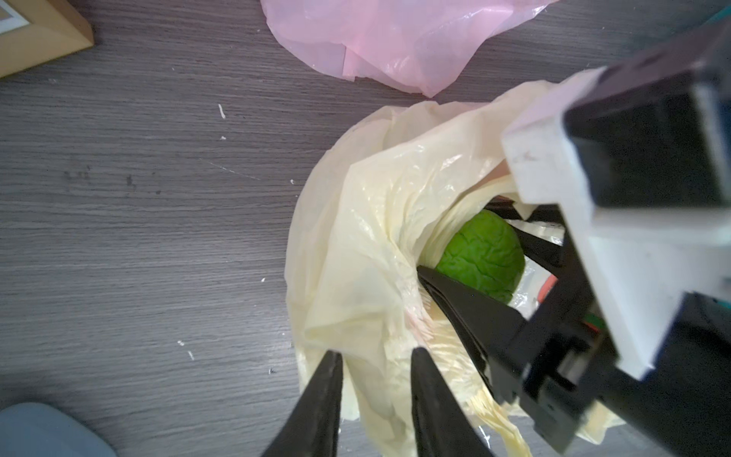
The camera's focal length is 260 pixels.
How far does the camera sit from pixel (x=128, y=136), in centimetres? Roughly 17.3 centimeters.
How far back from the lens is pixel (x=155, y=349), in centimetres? Somewhere near 17.8 centimeters.
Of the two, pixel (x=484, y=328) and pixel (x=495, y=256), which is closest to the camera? Pixel (x=484, y=328) is closest.
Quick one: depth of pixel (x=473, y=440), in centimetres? Roughly 5.7 centimeters from the viewpoint.
